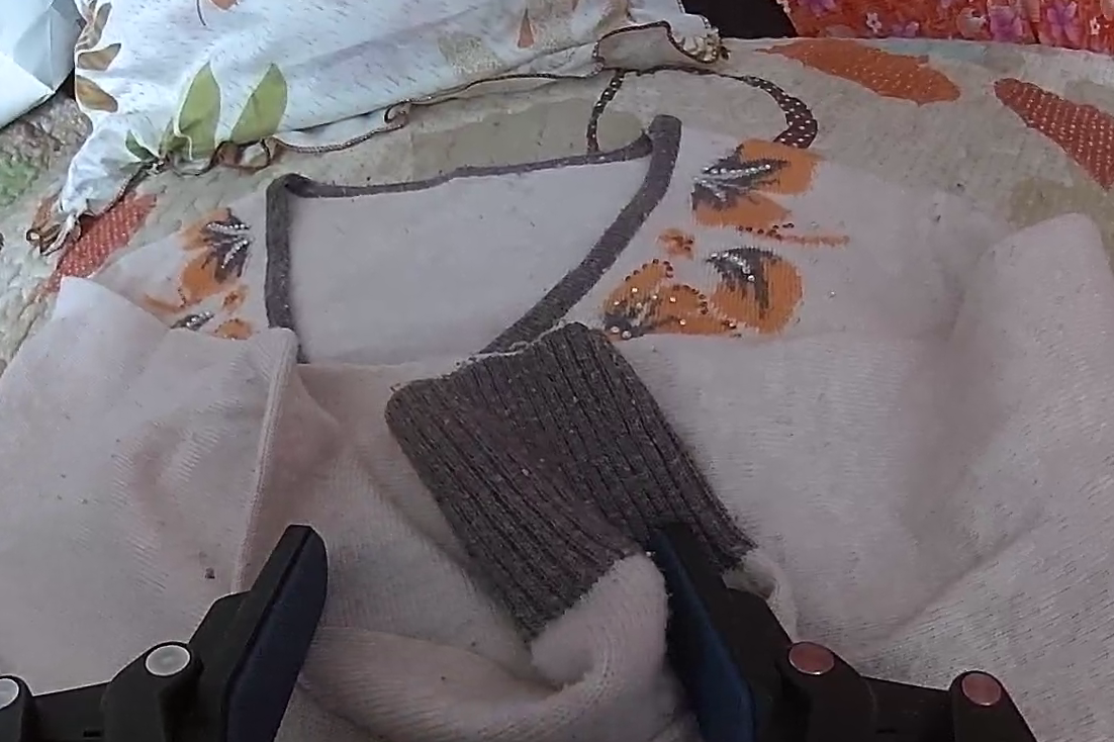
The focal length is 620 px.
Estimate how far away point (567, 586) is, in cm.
10.3
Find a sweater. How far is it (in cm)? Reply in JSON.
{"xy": [902, 425], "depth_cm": 11.6}
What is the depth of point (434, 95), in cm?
30.6
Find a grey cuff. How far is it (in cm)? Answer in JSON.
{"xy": [557, 474], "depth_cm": 12.4}
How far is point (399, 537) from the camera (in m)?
0.126
